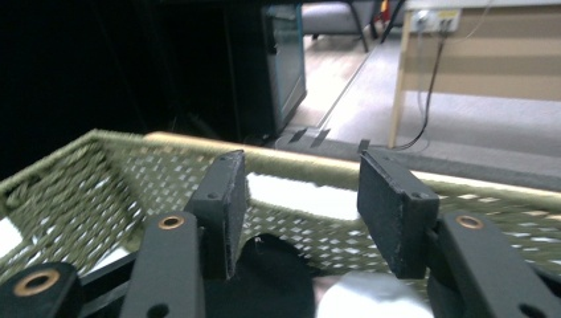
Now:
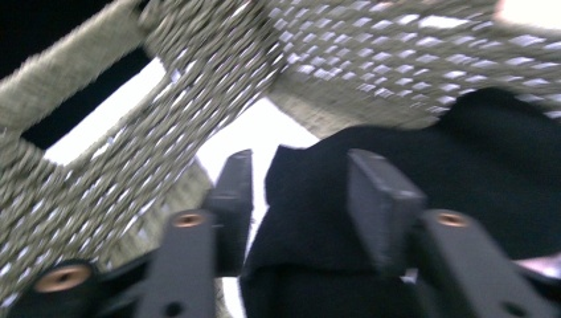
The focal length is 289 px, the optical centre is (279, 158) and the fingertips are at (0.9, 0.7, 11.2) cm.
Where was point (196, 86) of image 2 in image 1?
[54, 245]
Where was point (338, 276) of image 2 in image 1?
out of view
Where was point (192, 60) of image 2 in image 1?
[53, 225]
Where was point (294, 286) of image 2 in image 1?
out of view
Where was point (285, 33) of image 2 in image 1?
[141, 195]
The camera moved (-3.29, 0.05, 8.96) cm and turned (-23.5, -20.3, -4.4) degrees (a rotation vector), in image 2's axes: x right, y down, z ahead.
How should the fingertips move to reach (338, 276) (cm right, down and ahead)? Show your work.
Match in image 1: out of view, so can't triangulate
Depth by eye ≈ 10.0 cm
Right of the camera = (x - centre x) * depth / focal length = (338 - 279) * 10.0 / 289 = 2.0 cm
Down from the camera = (y - centre y) * depth / focal length = (276 - 158) * 10.0 / 289 = 4.1 cm
From the fingertips = (right, down, depth) - fingertips = (2.0, 4.1, 10.0) - (0.9, 0.7, 11.2) = (1.1, 3.4, -1.2) cm
Between the fingers? no
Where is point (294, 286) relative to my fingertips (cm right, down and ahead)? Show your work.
Match in image 1: out of view, so can't triangulate
Depth by eye ≈ 10.5 cm
Right of the camera = (x - centre x) * depth / focal length = (294 - 279) * 10.5 / 289 = 0.5 cm
Down from the camera = (y - centre y) * depth / focal length = (286 - 158) * 10.5 / 289 = 4.7 cm
From the fingertips = (right, down, depth) - fingertips = (0.5, 4.7, 10.5) - (0.9, 0.7, 11.2) = (-0.4, 4.0, -0.7) cm
Between the fingers? no
